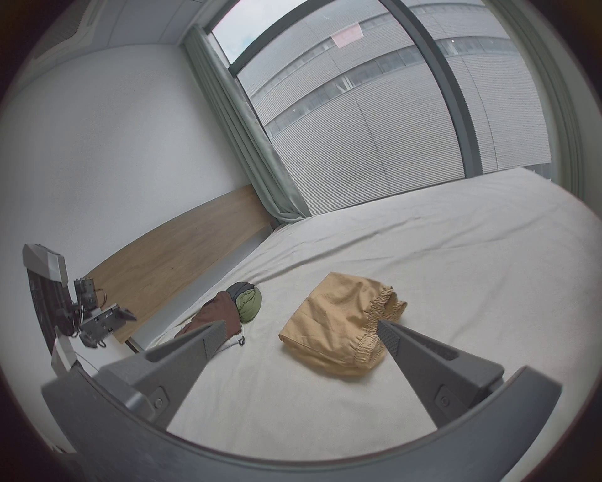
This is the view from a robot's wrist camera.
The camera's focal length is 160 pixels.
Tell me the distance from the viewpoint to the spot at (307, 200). 1.395 metres.
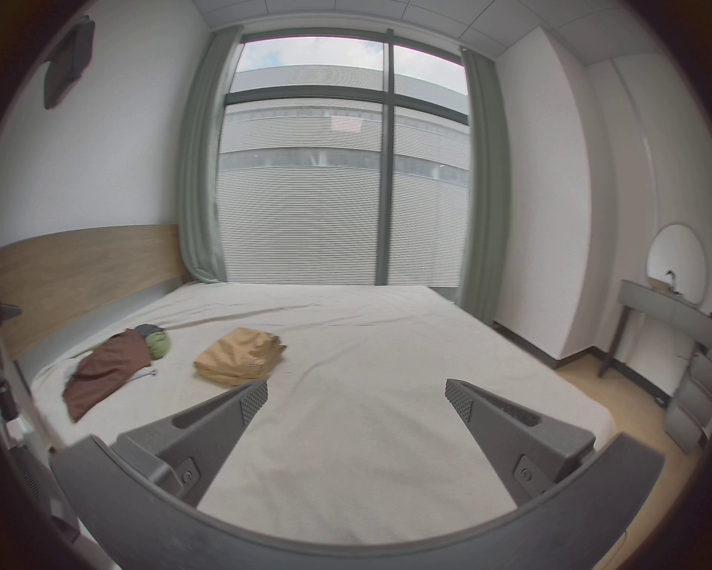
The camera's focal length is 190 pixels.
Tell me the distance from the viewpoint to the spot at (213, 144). 1.040 metres.
